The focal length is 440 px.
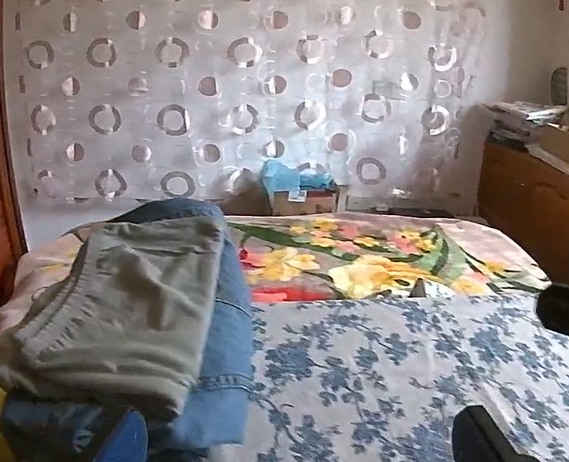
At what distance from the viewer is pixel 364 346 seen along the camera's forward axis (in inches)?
17.25

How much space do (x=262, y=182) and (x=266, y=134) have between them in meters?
0.241

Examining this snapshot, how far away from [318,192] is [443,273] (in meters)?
0.940

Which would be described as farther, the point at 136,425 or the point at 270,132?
the point at 270,132

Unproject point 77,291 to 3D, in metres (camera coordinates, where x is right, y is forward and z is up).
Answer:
(-0.167, 0.329, -0.044)

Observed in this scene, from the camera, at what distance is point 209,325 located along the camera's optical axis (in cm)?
32.8

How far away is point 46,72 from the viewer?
180.7cm

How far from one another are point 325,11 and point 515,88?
110.2 centimetres

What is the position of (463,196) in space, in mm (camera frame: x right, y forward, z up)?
(979, 2309, 210)

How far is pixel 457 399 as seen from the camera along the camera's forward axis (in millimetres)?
362

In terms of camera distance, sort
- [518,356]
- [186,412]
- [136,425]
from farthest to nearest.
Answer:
1. [518,356]
2. [186,412]
3. [136,425]

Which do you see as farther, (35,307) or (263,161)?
(263,161)

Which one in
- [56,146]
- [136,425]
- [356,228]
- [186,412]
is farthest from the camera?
[56,146]

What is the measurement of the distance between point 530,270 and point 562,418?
1.061 m

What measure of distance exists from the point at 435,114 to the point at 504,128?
0.396 m

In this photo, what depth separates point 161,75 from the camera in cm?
190.9

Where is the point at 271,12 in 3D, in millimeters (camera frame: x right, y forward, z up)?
(-64, 1885, 1019)

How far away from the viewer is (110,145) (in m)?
1.980

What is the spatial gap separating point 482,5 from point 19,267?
7.606ft

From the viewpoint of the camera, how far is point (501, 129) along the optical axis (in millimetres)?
2147

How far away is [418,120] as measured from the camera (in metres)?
2.145

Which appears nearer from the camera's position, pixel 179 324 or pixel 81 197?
pixel 179 324

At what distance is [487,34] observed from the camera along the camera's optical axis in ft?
6.572
